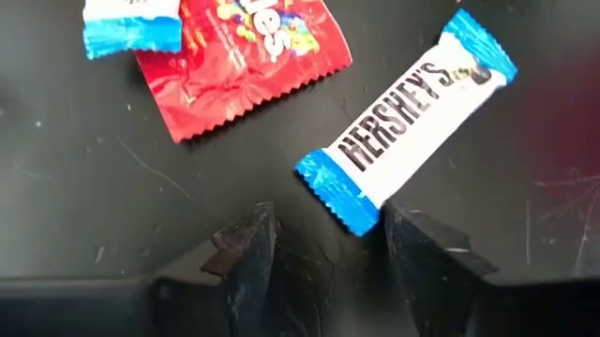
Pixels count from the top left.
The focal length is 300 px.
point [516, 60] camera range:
12.7 cm
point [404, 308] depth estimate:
10.7 cm
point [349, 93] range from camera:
11.9 cm
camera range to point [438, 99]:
11.5 cm
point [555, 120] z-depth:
12.3 cm
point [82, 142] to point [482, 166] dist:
14.9 cm
